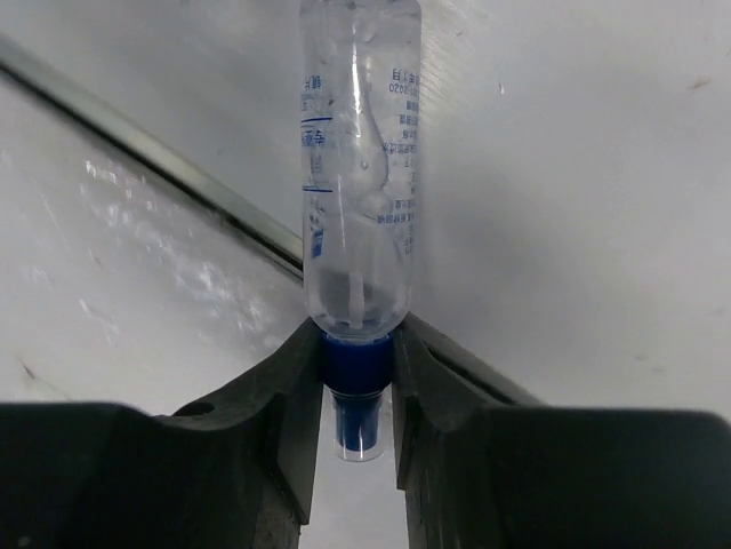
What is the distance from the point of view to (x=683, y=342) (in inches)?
5.93

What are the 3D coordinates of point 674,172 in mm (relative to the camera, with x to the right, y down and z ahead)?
(93, -31, 138)

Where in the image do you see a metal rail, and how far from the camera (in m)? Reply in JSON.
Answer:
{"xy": [171, 159], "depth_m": 0.150}

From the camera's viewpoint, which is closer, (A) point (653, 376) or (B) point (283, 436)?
(B) point (283, 436)

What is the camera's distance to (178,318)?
0.518ft

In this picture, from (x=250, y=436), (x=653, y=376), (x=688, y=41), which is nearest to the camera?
(x=250, y=436)

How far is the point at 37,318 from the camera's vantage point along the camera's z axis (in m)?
0.16

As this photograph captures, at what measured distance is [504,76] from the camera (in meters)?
0.14

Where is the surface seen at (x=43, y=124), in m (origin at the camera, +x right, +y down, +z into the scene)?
(-0.110, -0.049, 0.147)

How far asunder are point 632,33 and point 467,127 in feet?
0.18

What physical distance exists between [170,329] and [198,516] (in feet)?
0.39

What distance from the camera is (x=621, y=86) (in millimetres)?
134

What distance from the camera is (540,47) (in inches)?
5.24

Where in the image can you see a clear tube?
(356, 172)

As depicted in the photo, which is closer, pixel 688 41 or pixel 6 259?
pixel 688 41

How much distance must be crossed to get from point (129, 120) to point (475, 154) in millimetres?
115

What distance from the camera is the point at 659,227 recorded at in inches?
5.61

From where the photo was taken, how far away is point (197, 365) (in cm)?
16.2

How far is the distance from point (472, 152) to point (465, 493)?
0.12 metres
